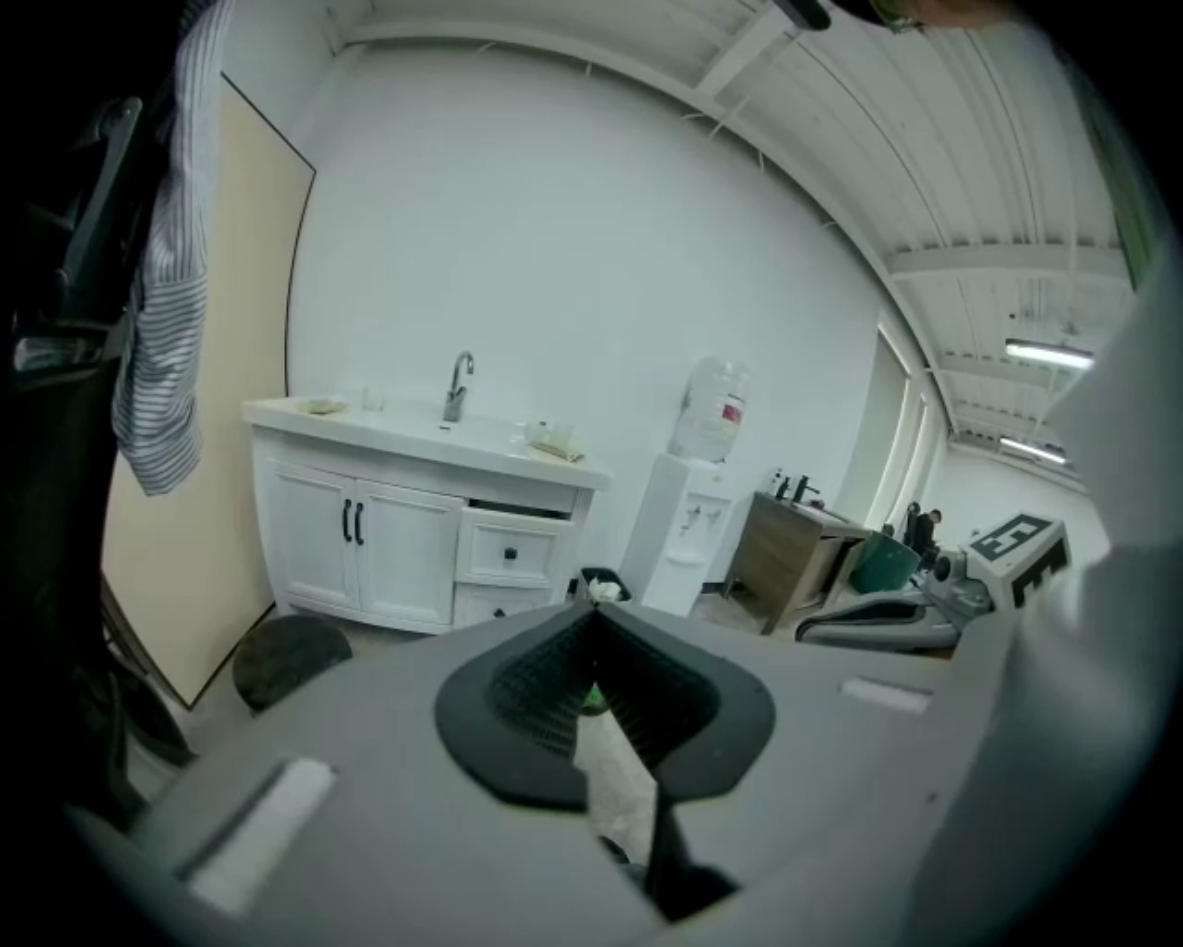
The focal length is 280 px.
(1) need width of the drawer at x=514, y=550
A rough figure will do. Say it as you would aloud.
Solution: two hundred seventy-four millimetres
